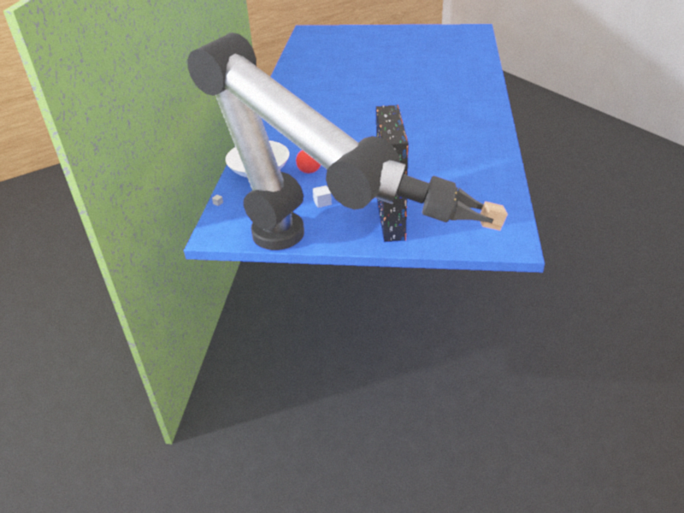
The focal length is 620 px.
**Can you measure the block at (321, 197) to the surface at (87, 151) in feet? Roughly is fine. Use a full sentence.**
The block at (321, 197) and the surface at (87, 151) sit about 2 ft from each other.

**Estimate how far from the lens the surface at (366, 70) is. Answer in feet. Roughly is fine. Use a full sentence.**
The estimated depth of the surface at (366, 70) from the camera is 8 ft.

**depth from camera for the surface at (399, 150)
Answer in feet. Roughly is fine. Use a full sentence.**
The camera sees the surface at (399, 150) at a depth of 5 ft.

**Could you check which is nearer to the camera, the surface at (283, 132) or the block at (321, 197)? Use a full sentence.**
Depth-wise, of the surface at (283, 132) and the block at (321, 197), the nearer is the surface at (283, 132).

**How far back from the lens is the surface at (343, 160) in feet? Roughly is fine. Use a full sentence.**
Judging by eye, the surface at (343, 160) is 4 ft from the camera.

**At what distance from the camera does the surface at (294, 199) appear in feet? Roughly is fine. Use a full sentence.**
The distance from the camera to the surface at (294, 199) is 5 ft.

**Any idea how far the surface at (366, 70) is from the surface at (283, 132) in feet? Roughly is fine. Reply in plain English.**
Straight-line distance, the surface at (366, 70) to the surface at (283, 132): 4 ft.

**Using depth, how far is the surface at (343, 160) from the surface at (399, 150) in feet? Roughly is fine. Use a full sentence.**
The estimated distance from the surface at (399, 150) to the surface at (343, 160) is 1 ft.

